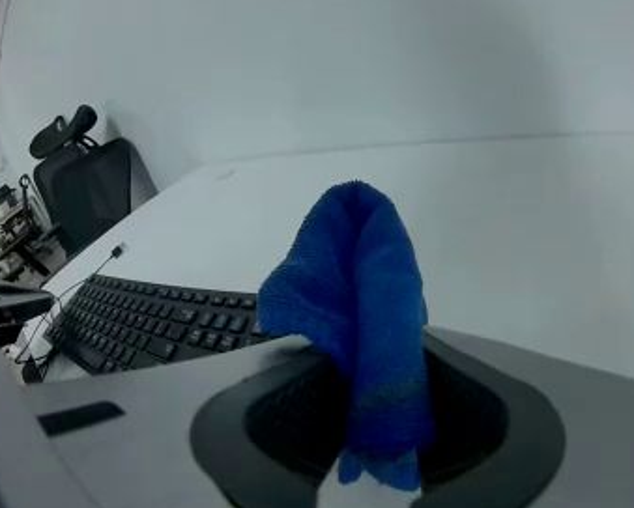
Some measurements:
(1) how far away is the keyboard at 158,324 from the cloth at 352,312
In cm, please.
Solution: I'd say 26.4 cm.
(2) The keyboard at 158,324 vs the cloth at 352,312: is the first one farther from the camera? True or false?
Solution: true
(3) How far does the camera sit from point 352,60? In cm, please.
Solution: I'd say 41.6 cm.
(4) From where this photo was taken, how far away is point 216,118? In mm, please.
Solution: The depth is 676 mm.
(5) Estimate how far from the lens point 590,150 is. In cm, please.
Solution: Looks like 26.2 cm.
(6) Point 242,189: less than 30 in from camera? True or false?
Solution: true
